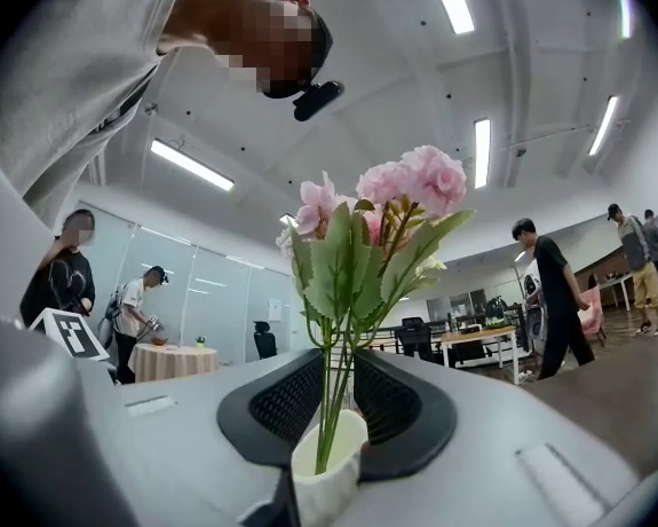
When you look at this photo, can you tell me which of the two, point (490,199) or point (276,131), is positioned farther away from the camera that took it? Tell me briefly.

Comparing how far point (490,199) and point (276,131) are from the camera, the farther is point (490,199).

When you look at this photo, can you tell me which of the two, point (284,122) or point (275,211), is positioned farther away from the camera that took it? Tell me briefly.

Comparing how far point (284,122) and point (275,211) are from the camera, the farther is point (275,211).

When you look at this photo, can you tell me which of the two, point (224,210) or point (445,149), is positioned farther away from the camera that took it? Tell me briefly.

Comparing how far point (224,210) and point (445,149) are from the camera, the farther is point (224,210).

Distance of point (230,349) from camera < 20 feet? (yes/no)

yes

Could you tell me how far apart point (445,149) and point (230,349) really are? Tell me briefly.

The Euclidean distance from point (445,149) to point (230,349) measures 16.6 feet.

